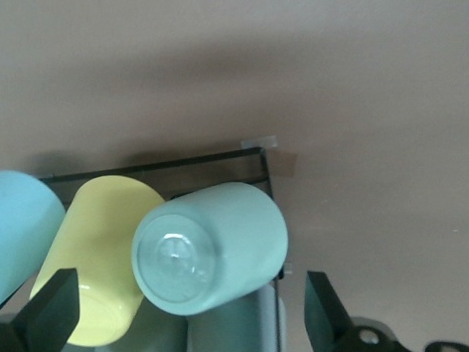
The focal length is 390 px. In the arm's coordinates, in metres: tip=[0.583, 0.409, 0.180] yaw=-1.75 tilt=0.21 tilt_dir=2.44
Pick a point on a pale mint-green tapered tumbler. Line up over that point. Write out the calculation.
Pale mint-green tapered tumbler: pixel (209, 247)
Spot straight below the gripper: (205, 241)
Offset right in the picture ≈ 0.003 m
Offset up in the picture ≈ -0.003 m
Picture right, in the arm's axes = (cos(yaw), sin(yaw)) = (cos(-1.75), sin(-1.75)) = (-0.178, -0.984)
Picture up, in the arm's axes = (-sin(yaw), cos(yaw)) = (0.984, -0.178)
Move = offset right · picture right + offset up · picture up = 0.003 · (-0.178, -0.984) + (-0.003) · (0.984, -0.178) = (-0.003, -0.002) m
Target = tip + move = (0.583, 0.409) + (-0.003, -0.002) = (0.580, 0.407) m
Length of the move = √((-0.003)² + (-0.002)²) = 0.004 m
Already lined up (within 0.02 m)? 0.004 < 0.02, so yes
